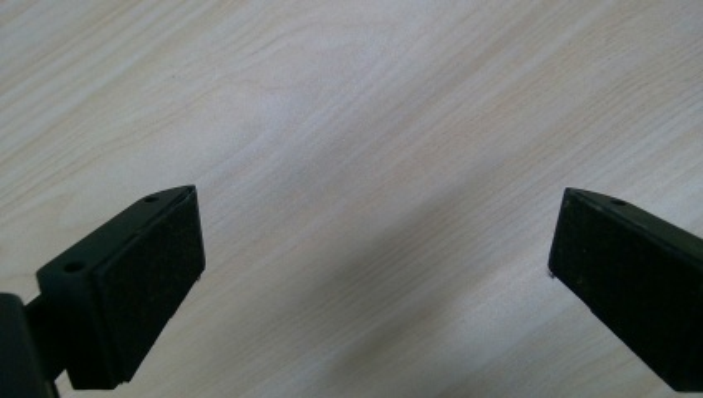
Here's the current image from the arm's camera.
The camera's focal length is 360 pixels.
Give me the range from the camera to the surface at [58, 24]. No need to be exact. 6 in
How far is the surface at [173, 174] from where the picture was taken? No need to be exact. 6 in
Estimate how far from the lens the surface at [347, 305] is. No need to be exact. 6 in
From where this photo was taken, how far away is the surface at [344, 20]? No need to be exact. 6 in
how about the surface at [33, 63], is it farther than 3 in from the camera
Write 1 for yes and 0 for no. 1
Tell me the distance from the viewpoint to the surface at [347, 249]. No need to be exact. 6 in
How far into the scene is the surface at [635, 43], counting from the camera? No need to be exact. 5 in
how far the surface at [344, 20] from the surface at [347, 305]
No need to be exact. 5 in
